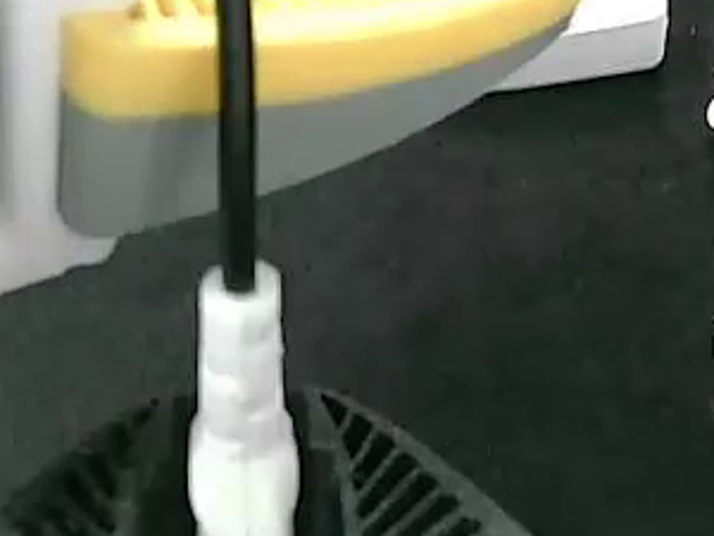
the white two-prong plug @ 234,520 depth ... 114 millimetres
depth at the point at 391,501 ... 108 millimetres
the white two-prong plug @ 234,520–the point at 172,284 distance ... 127 millimetres
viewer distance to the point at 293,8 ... 95 millimetres
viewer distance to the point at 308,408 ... 126 millimetres
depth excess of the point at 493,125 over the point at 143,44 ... 153 millimetres
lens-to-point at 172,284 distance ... 235 millimetres
